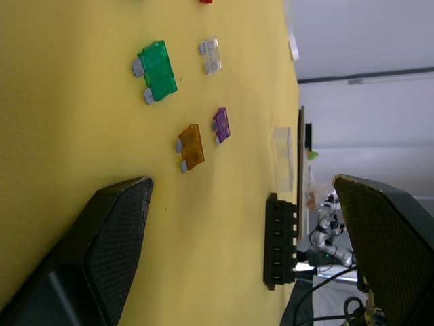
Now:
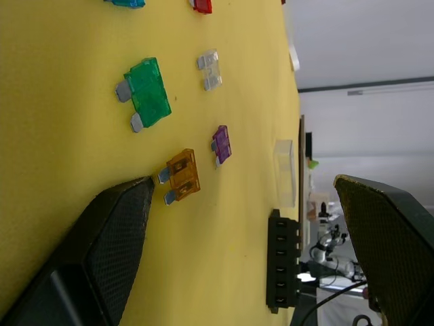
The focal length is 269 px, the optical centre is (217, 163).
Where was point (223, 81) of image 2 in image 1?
[222, 67]
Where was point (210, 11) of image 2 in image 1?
[211, 1]
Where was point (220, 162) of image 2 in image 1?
[220, 141]
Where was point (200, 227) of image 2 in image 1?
[202, 197]
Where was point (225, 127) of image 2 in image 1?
[224, 109]
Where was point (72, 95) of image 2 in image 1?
[97, 69]
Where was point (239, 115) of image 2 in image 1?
[238, 99]
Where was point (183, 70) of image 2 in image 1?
[187, 54]
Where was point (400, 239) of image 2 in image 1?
on the gripper
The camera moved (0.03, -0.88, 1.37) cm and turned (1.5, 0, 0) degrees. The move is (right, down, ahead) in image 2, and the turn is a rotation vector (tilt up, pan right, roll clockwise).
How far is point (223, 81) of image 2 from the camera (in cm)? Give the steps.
Match in image 1: (222, 67)
Lens distortion: small
With the camera's turn undone = (222, 67) rotated by (-1.5, 0, 0) degrees = (222, 75)
Parallax in y = 75 − 81 = -6 px, too small to triangulate
Depth by eye ≈ 16.6 cm
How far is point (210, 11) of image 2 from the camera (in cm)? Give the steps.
Match in image 1: (211, 1)
Lens distortion: small
With the camera's turn undone = (211, 1) rotated by (-1.5, 0, 0) degrees = (211, 10)
Parallax in x = 211 − 210 = 1 px, too small to triangulate
Depth by eye ≈ 13.6 cm
